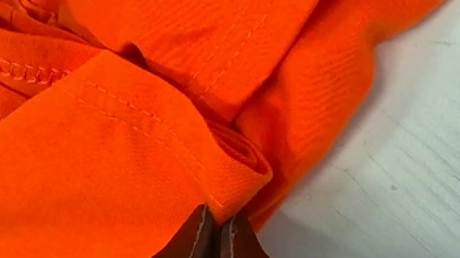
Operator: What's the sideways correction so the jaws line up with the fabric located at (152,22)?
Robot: 1.9 centimetres to the left
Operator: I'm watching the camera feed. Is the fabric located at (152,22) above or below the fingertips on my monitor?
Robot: above
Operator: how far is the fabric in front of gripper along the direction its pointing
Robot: 4.1 centimetres
